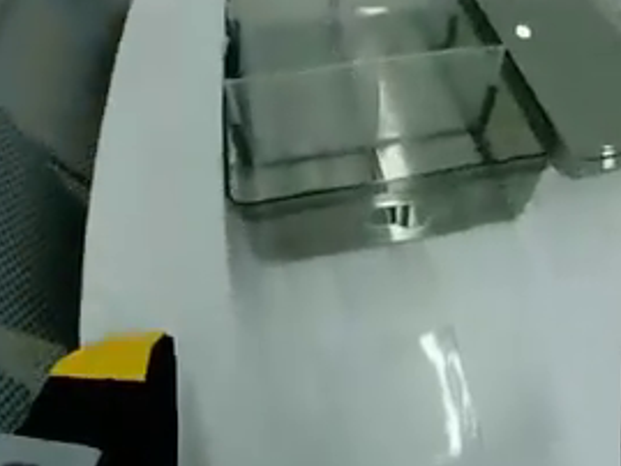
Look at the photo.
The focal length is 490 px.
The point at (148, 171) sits 8.8 inches from the camera.
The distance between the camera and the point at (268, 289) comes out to 7.5 inches.
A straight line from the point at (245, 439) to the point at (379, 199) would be 3.8 inches long.
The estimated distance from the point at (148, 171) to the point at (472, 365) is 6.5 inches.
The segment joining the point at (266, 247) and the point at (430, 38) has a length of 5.8 inches.
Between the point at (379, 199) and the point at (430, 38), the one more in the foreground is the point at (379, 199).
